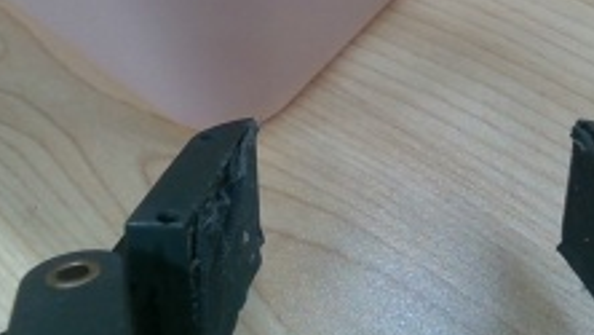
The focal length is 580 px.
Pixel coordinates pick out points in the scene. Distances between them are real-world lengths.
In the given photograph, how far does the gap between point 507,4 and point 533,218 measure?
2.51 inches

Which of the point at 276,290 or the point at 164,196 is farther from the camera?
the point at 276,290

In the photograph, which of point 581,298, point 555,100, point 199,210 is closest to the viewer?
point 199,210

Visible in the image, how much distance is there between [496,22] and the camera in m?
0.15

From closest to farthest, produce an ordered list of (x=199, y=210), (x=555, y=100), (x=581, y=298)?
(x=199, y=210), (x=581, y=298), (x=555, y=100)

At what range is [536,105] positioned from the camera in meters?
0.14

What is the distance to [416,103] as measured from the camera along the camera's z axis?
142 mm

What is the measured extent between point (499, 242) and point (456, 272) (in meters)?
0.01

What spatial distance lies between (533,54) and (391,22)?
0.126ft

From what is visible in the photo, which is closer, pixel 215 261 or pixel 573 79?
pixel 215 261

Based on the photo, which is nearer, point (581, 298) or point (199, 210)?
point (199, 210)

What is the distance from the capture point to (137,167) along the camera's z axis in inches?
5.54

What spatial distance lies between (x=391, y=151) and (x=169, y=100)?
0.172 feet

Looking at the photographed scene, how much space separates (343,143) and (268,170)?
1.9 centimetres

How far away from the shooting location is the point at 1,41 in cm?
16.3

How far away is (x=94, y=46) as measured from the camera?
14.3cm

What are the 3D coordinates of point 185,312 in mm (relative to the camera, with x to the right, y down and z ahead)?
(-13, 17, 71)

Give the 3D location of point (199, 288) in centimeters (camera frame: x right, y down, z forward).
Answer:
(-1.1, 1.4, 7.1)

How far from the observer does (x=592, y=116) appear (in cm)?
13.4

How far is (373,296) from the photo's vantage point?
0.398 ft

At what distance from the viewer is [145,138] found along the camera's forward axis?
144 mm

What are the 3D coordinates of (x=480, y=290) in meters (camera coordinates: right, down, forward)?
(0.038, 0.025, 0.119)
